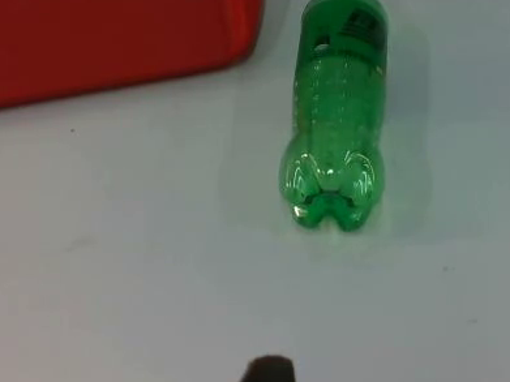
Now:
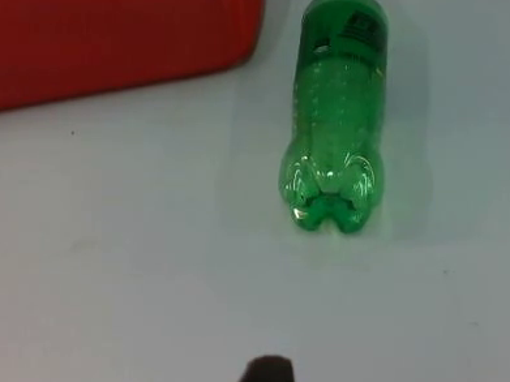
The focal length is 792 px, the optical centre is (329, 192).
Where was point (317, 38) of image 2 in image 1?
[317, 36]
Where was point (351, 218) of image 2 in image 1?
[351, 216]
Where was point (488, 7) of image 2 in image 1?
[488, 4]
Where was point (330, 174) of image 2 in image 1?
[330, 171]
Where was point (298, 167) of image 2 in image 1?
[298, 165]
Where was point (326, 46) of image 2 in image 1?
[326, 44]
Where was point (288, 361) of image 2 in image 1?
[289, 361]
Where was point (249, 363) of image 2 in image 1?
[250, 363]
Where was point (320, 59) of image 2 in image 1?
[320, 57]
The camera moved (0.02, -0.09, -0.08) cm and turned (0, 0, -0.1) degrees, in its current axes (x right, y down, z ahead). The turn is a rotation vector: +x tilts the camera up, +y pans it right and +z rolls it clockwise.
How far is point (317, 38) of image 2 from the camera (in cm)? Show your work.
Same point in image 1: (317, 36)
Lens distortion: small
Corrected for the turn = (317, 36) rotated by (0, 0, 0.1) degrees = (317, 36)
Parallax in y = 36 − 38 = -2 px, too small to triangulate
Depth ≈ 51.7 cm
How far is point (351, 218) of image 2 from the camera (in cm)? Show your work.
Same point in image 1: (351, 216)
Lens distortion: small
Corrected for the turn = (351, 216) rotated by (0, 0, 0.1) degrees = (351, 216)
Parallax in y = 216 − 218 = -2 px, too small to triangulate
Depth ≈ 46.7 cm
